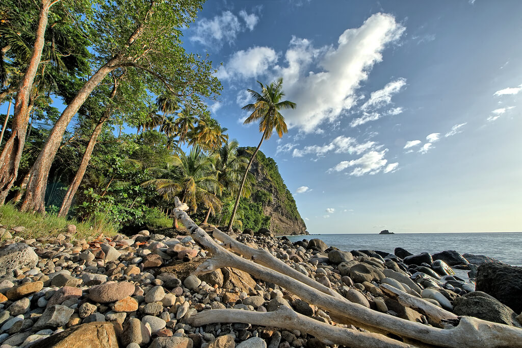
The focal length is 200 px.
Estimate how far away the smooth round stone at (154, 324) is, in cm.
220.9
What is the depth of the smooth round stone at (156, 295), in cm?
257.1
